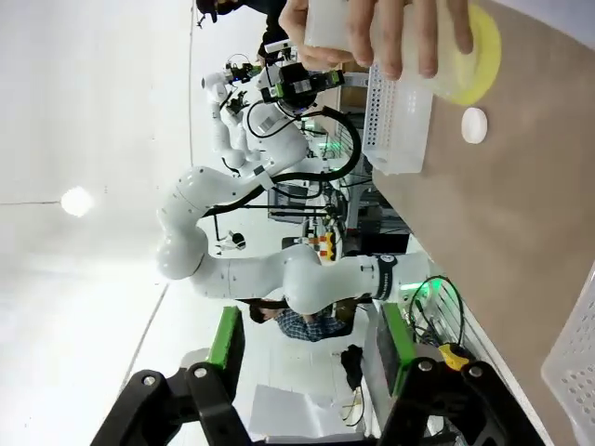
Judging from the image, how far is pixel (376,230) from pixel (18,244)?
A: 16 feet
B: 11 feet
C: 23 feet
A

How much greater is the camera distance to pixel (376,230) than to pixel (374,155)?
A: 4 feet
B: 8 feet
A

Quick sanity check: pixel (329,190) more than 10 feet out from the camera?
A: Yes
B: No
B

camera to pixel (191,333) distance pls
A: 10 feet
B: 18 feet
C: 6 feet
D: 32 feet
A

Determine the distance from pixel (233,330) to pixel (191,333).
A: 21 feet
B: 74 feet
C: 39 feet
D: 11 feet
D

